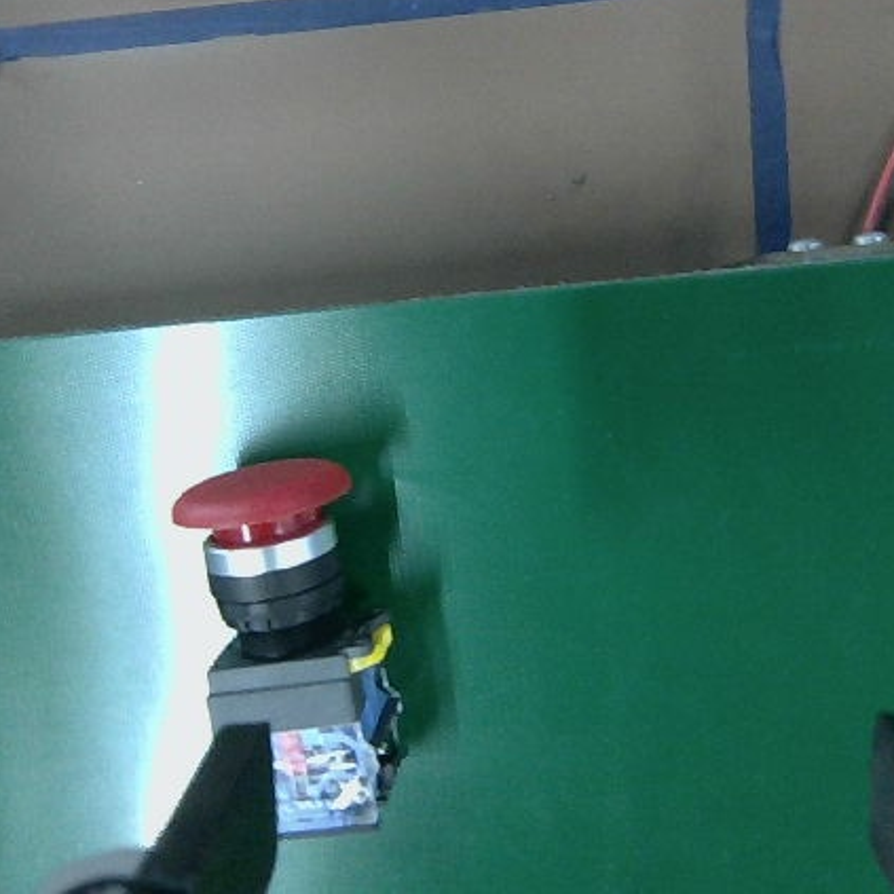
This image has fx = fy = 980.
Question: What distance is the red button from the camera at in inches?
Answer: Somewhere near 8.4 inches.

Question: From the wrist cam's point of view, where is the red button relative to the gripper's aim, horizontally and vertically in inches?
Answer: 2.5 inches to the left and 1.0 inches up to line up with the red button.

